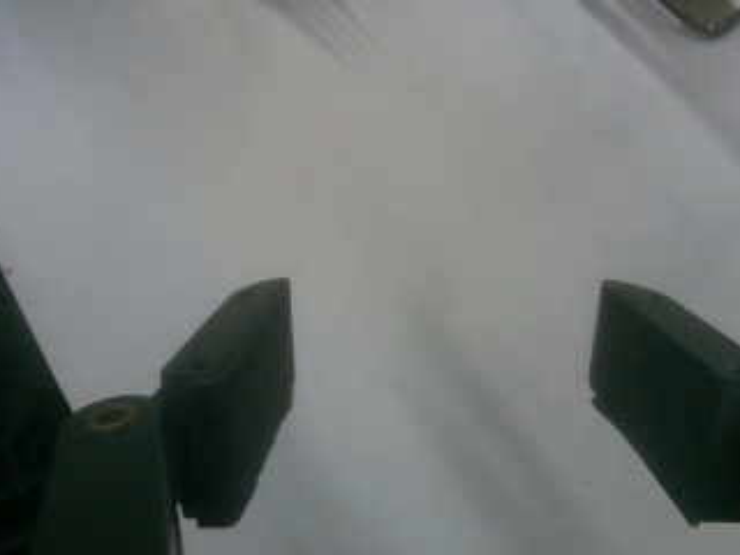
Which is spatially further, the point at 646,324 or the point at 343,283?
the point at 343,283

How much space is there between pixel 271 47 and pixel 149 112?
55 mm

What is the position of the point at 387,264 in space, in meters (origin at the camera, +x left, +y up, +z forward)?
(-0.006, 0.004, 0.177)

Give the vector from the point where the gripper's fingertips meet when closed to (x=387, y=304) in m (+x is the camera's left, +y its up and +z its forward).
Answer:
(0.009, -0.003, 0.061)

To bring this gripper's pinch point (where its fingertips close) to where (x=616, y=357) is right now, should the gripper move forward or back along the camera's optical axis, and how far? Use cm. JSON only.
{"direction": "back", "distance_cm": 2.4}

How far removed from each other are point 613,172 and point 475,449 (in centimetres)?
10.9

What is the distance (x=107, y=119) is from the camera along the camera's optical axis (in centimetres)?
20.4

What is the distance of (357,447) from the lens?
16.2 cm

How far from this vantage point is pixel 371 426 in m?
0.163

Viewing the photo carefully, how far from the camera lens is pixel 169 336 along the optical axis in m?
0.178

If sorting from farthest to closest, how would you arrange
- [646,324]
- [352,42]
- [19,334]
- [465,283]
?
[19,334] > [352,42] > [465,283] > [646,324]

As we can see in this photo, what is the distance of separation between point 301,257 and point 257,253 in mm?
16

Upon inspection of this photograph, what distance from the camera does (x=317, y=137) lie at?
193 millimetres

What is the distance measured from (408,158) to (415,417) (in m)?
0.093

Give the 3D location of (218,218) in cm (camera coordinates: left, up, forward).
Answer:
(5.5, 2.2, 18.8)

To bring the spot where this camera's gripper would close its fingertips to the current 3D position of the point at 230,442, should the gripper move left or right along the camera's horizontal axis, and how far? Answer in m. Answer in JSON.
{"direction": "left", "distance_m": 0.034}

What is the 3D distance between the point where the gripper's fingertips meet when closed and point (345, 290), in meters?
0.068

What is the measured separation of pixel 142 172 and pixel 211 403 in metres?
0.155

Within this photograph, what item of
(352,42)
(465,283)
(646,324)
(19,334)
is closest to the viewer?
(646,324)

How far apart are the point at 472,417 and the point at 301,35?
0.533ft

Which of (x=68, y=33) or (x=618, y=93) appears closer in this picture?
(x=618, y=93)

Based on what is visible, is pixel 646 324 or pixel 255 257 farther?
pixel 255 257

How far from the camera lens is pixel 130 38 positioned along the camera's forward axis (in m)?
0.214

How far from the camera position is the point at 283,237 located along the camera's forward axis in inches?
7.22

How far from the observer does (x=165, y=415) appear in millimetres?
69

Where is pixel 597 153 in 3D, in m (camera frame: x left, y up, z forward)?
(-0.084, 0.045, 0.179)

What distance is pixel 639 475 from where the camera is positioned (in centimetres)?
15.1
